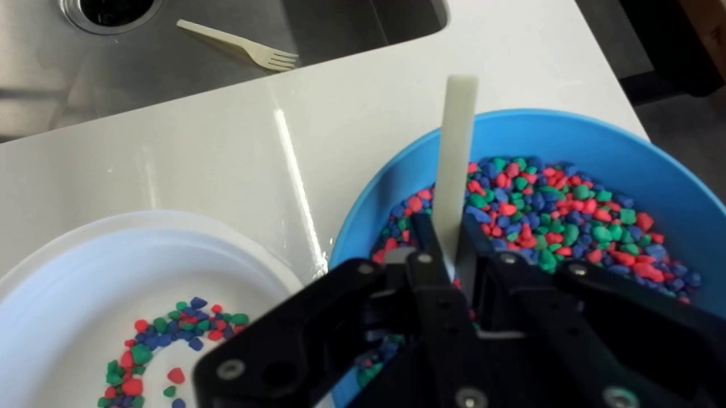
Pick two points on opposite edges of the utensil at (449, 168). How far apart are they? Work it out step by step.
Actual size ≈ 1.1 cm
Opposite edges: (437, 167), (467, 171)
Size in pixels = sqrt((467 - 437)^2 + (171 - 167)^2) = 30 px
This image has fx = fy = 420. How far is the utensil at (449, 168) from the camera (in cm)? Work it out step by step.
Distance from the camera = focal length * actual size / size in pixels = 420 * 1.1 / 30 = 15.4 cm
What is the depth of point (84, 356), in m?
0.21
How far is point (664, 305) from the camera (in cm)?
10.4
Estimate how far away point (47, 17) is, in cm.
47.7
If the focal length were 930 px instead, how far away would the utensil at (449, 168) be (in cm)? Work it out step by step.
Distance from the camera = focal length * actual size / size in pixels = 930 * 1.1 / 30 = 34.1 cm
